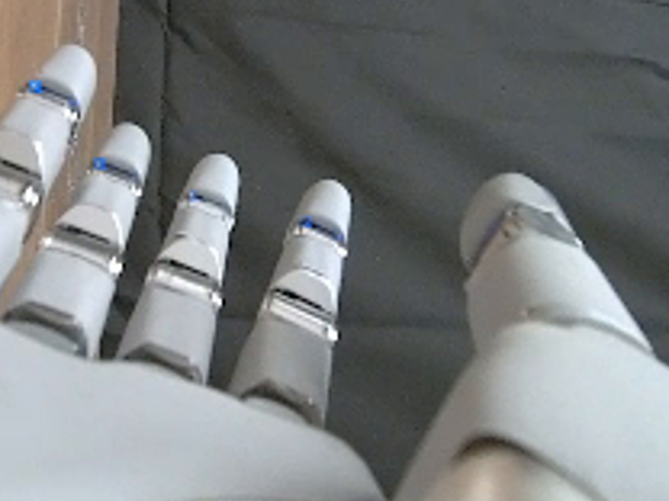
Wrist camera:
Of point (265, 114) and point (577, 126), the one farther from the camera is point (577, 126).
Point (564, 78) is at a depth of 84.0 centimetres.
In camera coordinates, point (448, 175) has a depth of 77.2 centimetres.
